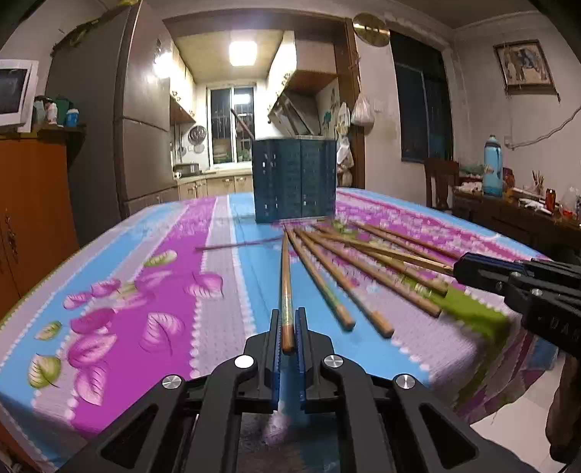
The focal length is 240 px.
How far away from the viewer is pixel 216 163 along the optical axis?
3.51 m

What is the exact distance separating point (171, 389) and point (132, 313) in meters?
0.13

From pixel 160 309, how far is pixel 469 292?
0.861ft

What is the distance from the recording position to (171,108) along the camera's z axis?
7.108 ft

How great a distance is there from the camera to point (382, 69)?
1.44m

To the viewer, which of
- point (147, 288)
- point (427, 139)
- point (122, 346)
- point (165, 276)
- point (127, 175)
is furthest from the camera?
point (427, 139)

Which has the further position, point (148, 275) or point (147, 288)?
point (148, 275)

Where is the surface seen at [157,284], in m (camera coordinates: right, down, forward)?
(-0.127, 0.044, 0.196)

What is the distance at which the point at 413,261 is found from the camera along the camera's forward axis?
0.19 meters

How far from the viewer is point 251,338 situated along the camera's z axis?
0.318ft

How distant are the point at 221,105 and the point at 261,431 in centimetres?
402.7

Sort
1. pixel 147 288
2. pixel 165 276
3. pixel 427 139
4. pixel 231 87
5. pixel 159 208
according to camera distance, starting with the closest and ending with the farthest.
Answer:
pixel 147 288 → pixel 165 276 → pixel 159 208 → pixel 427 139 → pixel 231 87

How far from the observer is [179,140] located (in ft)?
10.32

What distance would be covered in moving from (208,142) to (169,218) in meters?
3.35

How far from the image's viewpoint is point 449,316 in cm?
13.6

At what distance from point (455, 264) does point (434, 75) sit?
2.62m

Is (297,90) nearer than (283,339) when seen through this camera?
No

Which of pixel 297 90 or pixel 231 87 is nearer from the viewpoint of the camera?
pixel 297 90

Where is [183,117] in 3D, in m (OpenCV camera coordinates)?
(-1.435, -1.650, 2.688)

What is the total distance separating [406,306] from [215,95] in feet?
13.22

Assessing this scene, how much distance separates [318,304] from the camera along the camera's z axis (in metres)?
0.17

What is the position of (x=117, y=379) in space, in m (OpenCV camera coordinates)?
(-0.097, 0.078, 0.087)

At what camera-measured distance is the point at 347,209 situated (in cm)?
49.6
